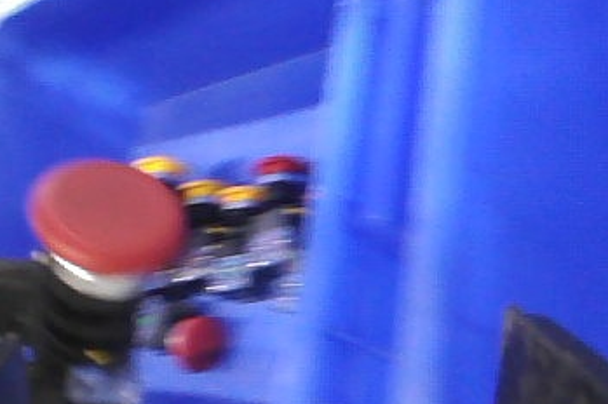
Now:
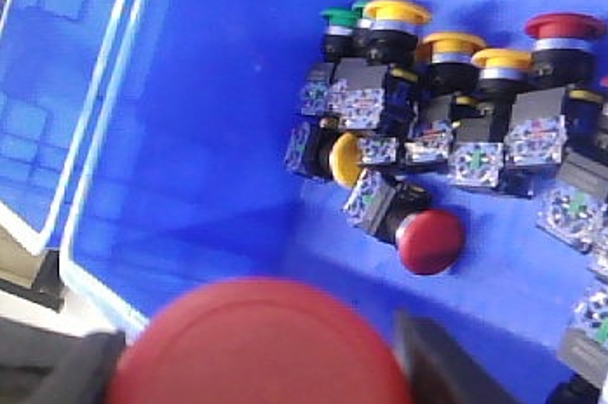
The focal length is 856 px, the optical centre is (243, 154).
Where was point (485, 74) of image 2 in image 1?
[228, 206]
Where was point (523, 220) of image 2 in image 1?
[266, 314]
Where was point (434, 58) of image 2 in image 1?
[187, 201]
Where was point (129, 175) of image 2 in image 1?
out of view
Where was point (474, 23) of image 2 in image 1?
[221, 176]
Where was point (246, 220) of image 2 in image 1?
hidden
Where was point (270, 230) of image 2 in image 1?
hidden
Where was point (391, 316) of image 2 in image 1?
out of view
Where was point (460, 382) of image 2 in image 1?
on the gripper
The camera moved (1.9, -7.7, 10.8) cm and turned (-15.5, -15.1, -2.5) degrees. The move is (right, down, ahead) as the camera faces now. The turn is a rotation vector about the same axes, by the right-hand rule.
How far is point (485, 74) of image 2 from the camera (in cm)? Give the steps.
In image 1: (228, 206)
Lens distortion: small
With the camera's turn undone = (228, 206) rotated by (15.5, 15.1, 2.5) degrees = (464, -27)
Disparity in y = -27 - 74 = -101 px
Pixels from centre = -27 - 154 = -181 px
Depth = (focal length × move down - pixels from centre × move ahead) / disparity = (856 × (-7.7) - (-181) × 10.8) / (-101) = (-6591.2 - (-1954.8)) / (-101) = -4636.4 / (-101) = 45.9 cm
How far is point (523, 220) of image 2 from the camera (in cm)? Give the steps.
In image 1: (266, 314)
Lens distortion: small
With the camera's turn undone = (266, 314) rotated by (15.5, 15.1, 2.5) degrees = (496, 87)
Disparity in y = 87 - 220 = -133 px
Pixels from centre = 87 - 154 = -67 px
Depth = (focal length × move down - pixels from centre × move ahead) / disparity = (856 × (-7.7) - (-67) × 10.8) / (-133) = (-6591.2 - (-723.6)) / (-133) = -5867.6 / (-133) = 44.1 cm
